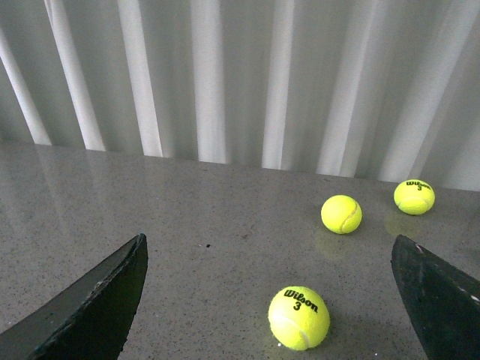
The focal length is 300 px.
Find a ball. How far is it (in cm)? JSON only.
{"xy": [298, 316], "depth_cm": 32.1}
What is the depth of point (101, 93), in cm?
69.4
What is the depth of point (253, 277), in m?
0.431
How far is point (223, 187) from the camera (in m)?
0.637
